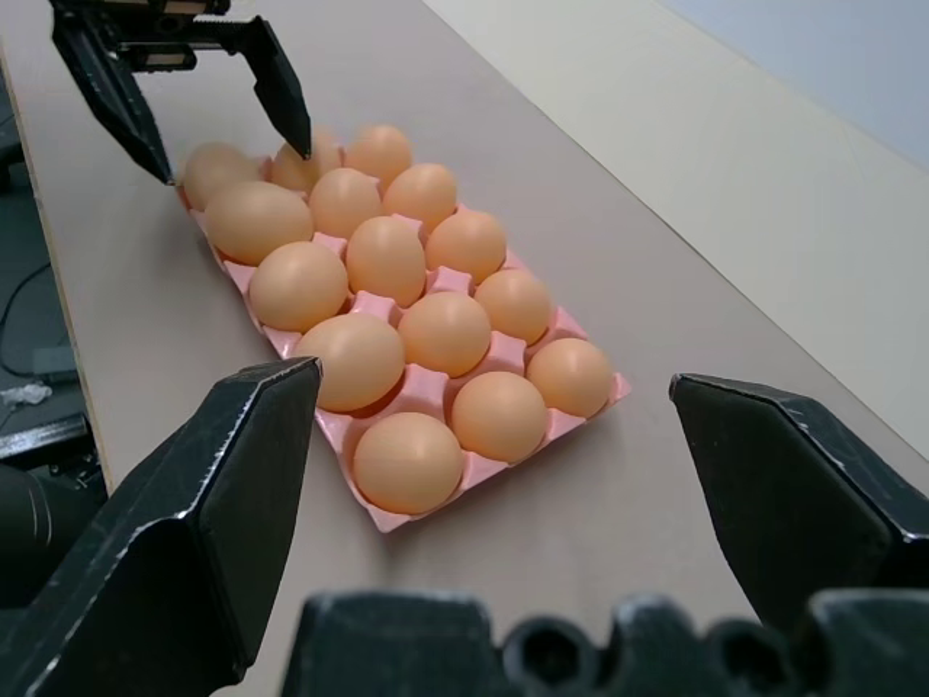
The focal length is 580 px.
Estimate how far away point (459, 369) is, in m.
0.256
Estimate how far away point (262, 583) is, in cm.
7.1
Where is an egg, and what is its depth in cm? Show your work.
Pixel: (408, 463)
Endpoints: (356, 450), (461, 476)
Apparent size = √((461 - 356)² + (476 - 450)²) = 108 px
Real size ≈ 4.1 cm
Depth = focal length × real size / apparent size = 580 × 4.1 / 108 = 22.0 cm
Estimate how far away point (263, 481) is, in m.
0.072
